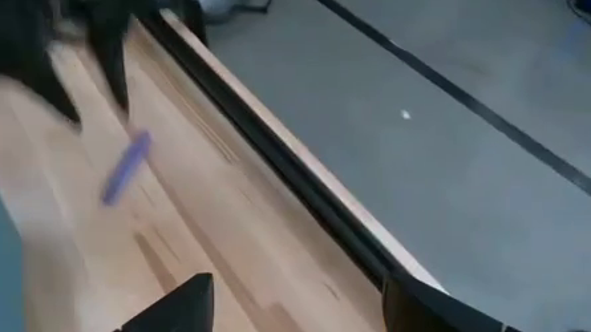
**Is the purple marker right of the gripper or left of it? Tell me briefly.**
Should be left.

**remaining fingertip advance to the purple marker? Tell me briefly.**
Close to 0.296 meters.

